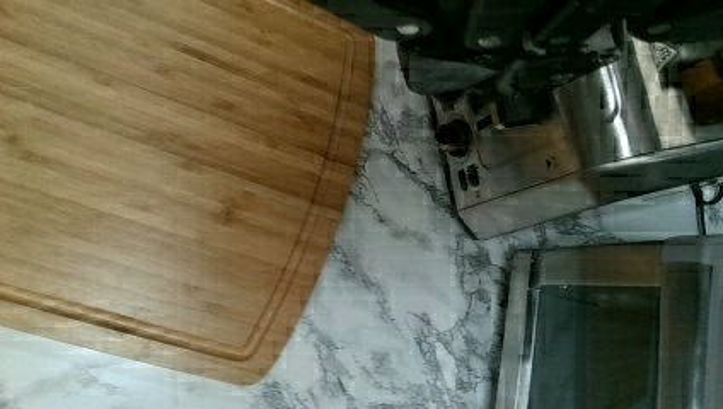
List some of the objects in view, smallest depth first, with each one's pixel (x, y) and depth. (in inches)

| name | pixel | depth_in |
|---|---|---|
| silver espresso machine | [616, 132] | 11.5 |
| wooden cutting board | [176, 176] | 14.4 |
| silver toaster oven | [631, 326] | 15.5 |

